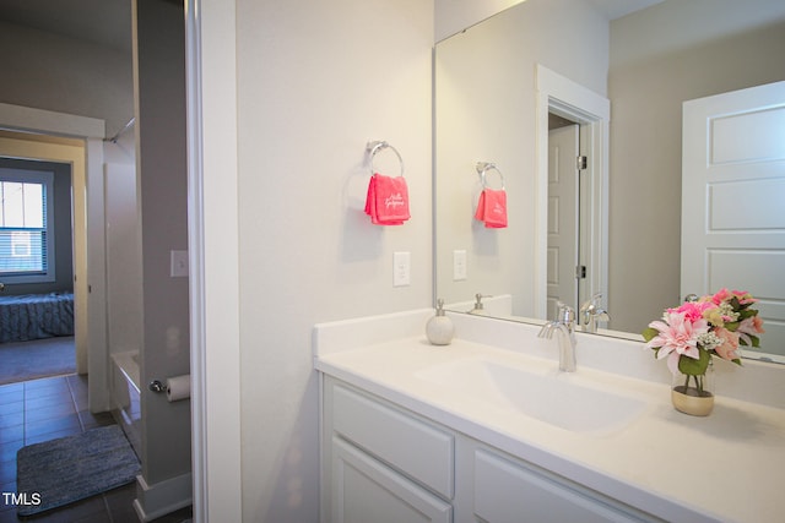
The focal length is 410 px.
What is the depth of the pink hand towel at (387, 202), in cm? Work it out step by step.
Edges: (386, 175), (386, 225)
True span: about 16.9 cm
Span in the image = 225 - 175 = 50 px
Distance from the camera = focal length * true span / span in the image = 410 * 16.9 / 50 = 138.6 cm
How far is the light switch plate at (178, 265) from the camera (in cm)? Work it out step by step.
Edges: (179, 250), (179, 277)
True span: about 12.7 cm
Span in the image = 277 - 250 = 27 px
Distance from the camera = focal length * true span / span in the image = 410 * 12.7 / 27 = 192.9 cm
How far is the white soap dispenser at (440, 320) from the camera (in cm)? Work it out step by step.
Edges: (440, 298), (440, 345)
True span: about 16.9 cm
Span in the image = 345 - 298 = 47 px
Distance from the camera = focal length * true span / span in the image = 410 * 16.9 / 47 = 147.4 cm
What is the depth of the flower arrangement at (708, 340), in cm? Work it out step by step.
Edges: (654, 356), (757, 301)
True span: about 24.7 cm
Span in the image = sqrt((757 - 654)^2 + (356 - 301)^2) = 117 px
Distance from the camera = focal length * true span / span in the image = 410 * 24.7 / 117 = 86.6 cm
